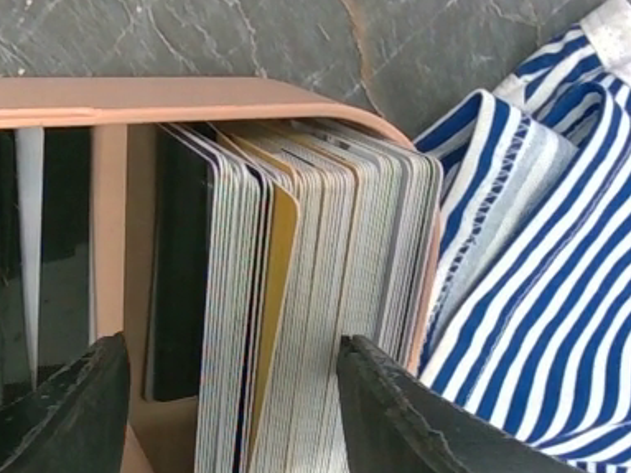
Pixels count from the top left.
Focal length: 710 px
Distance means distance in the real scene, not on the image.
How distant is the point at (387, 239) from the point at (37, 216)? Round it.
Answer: 0.08 m
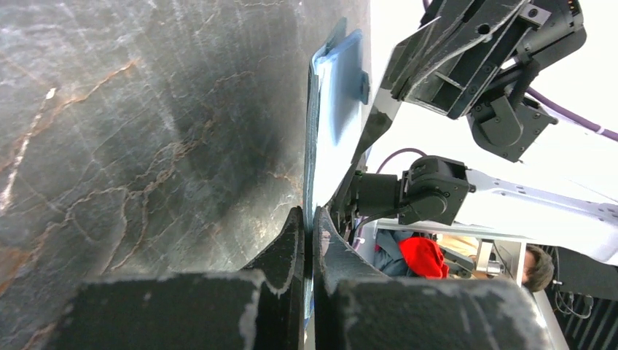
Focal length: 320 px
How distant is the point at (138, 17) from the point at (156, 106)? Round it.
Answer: 0.03 m
